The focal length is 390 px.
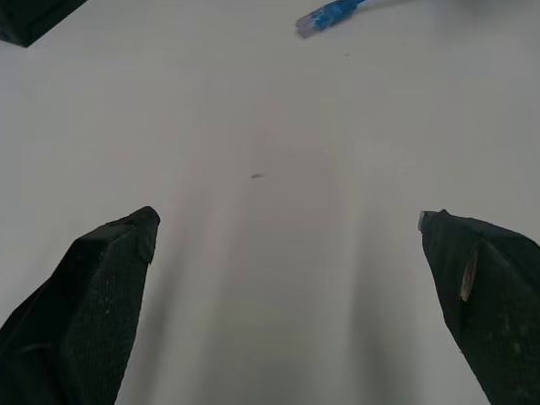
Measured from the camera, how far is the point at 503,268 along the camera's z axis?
2.73 inches

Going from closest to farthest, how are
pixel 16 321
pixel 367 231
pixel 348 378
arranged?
pixel 16 321 < pixel 348 378 < pixel 367 231

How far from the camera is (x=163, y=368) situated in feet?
0.474

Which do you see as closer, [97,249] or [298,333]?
[97,249]

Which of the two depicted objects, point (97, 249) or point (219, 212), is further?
point (219, 212)

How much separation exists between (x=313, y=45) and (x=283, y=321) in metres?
0.171

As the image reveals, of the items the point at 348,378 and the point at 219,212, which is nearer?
the point at 348,378

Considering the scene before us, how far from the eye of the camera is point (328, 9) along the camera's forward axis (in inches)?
9.45

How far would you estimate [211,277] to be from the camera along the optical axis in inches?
6.47

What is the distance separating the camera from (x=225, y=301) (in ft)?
0.520

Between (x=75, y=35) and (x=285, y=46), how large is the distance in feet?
0.496

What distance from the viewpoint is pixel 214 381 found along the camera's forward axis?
0.142 m

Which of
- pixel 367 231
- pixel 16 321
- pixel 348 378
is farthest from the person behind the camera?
pixel 367 231

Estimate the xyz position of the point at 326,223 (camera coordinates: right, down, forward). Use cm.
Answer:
(2.5, 0.9, 17.5)

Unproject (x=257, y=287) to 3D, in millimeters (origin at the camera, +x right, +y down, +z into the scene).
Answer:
(-5, 35, 161)

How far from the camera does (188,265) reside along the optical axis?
0.550 ft

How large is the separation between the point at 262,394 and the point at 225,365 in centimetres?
1.7

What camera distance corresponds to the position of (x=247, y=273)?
16.4 cm

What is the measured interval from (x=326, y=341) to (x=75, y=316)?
0.108 metres

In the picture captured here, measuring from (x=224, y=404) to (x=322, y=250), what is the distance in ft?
0.233

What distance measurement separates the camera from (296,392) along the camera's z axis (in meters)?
0.139

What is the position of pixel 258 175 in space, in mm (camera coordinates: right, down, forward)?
(-6, -13, 191)

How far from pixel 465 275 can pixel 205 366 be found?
10.2cm
